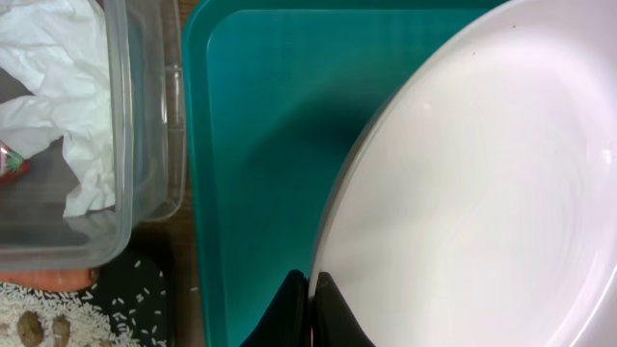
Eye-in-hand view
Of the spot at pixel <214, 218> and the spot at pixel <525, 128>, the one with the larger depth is the spot at pixel <214, 218>.
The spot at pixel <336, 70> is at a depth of 26cm.
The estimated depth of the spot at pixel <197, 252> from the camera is 25cm.
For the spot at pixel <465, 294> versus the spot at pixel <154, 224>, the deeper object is the spot at pixel <154, 224>.
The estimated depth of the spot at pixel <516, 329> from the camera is 15cm.
